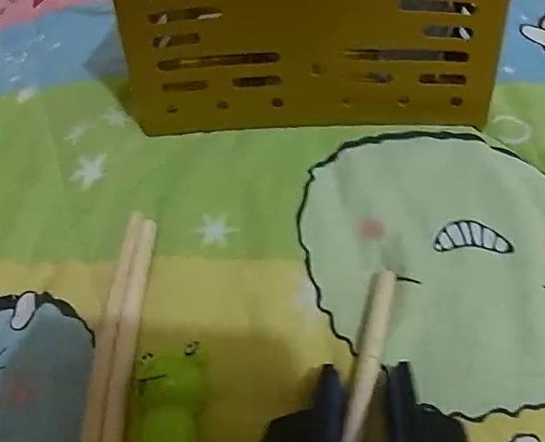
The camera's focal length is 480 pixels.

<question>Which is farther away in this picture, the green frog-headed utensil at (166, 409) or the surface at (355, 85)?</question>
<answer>surface at (355, 85)</answer>
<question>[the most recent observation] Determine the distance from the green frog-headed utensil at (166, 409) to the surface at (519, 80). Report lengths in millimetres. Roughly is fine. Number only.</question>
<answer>211</answer>
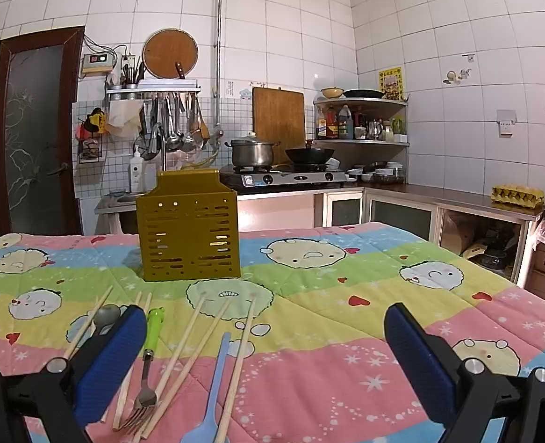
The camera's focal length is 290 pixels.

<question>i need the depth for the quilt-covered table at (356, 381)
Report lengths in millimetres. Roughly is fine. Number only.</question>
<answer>205</answer>
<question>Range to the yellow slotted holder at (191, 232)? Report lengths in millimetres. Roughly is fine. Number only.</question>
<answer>411</answer>
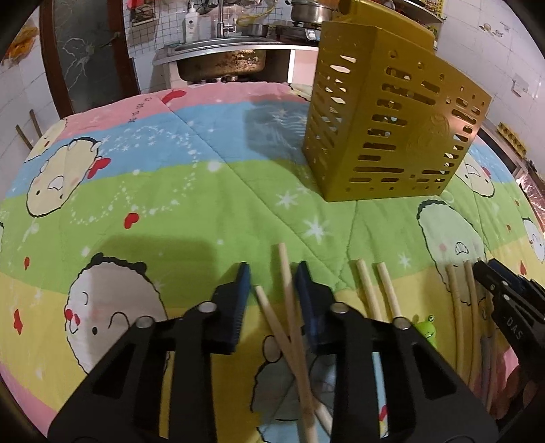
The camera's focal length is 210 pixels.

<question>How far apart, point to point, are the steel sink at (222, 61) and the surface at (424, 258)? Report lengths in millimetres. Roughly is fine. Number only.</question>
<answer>999</answer>
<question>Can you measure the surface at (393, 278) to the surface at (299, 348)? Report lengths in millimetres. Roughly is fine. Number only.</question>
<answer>78</answer>
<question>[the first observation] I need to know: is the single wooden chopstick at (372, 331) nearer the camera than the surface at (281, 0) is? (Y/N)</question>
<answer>Y</answer>
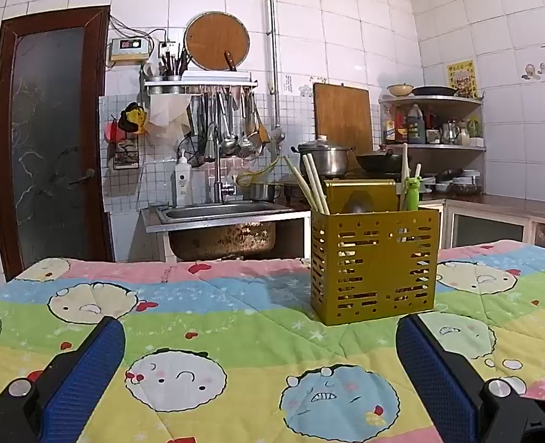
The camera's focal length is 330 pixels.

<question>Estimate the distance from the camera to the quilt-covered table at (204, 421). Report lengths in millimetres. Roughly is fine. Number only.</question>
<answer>212</answer>
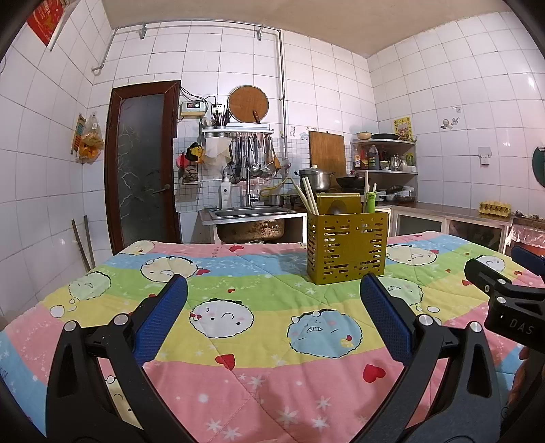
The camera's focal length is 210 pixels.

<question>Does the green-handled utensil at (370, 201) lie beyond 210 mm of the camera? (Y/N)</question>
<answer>Y</answer>
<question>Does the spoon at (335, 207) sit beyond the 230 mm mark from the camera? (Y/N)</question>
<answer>Y</answer>
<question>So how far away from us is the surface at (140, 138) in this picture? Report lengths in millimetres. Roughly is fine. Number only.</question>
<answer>1382</answer>
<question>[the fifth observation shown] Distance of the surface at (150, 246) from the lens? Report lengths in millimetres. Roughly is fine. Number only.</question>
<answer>553</answer>
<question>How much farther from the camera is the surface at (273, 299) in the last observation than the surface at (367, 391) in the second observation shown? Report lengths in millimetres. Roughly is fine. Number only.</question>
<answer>131</answer>
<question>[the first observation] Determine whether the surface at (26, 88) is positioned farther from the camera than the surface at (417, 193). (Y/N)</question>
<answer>Y</answer>
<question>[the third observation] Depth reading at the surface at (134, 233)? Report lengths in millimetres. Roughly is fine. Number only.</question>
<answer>130</answer>
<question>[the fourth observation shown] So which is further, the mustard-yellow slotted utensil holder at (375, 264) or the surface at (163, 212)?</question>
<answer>surface at (163, 212)</answer>
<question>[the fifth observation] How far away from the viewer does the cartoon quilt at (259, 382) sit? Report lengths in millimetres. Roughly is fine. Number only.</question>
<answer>159</answer>
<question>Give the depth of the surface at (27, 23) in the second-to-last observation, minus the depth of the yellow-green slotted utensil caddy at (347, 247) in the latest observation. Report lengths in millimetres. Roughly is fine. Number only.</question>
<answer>804</answer>
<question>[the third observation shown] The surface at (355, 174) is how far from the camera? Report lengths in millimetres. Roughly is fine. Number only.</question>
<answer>141</answer>
